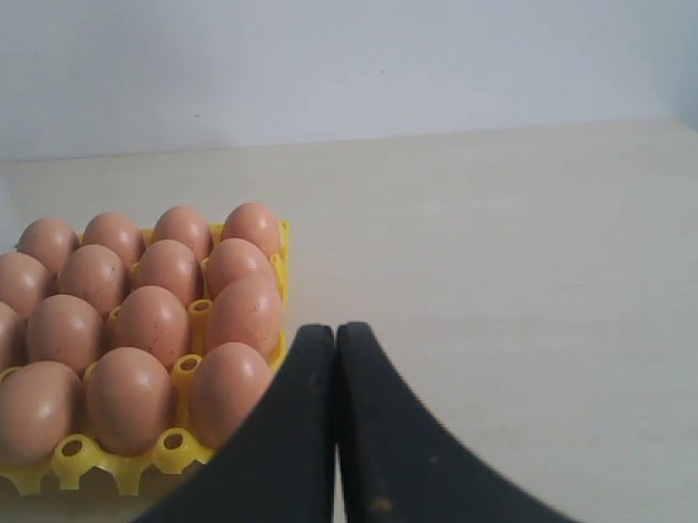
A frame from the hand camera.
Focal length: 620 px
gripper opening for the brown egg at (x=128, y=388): 4.2 cm.
